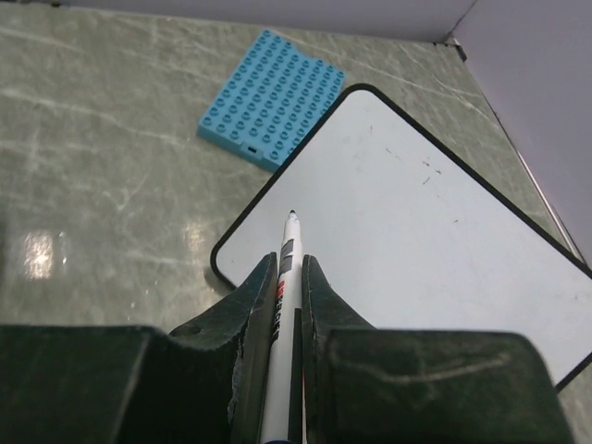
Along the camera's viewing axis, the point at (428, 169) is 0.30 m out.
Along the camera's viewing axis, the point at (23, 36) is 0.38 m out.
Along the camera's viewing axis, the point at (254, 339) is 0.08 m out.
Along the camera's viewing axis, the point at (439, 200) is 0.30 m out.
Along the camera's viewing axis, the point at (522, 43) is 0.59 m out.
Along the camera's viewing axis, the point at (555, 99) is 0.56 m out.
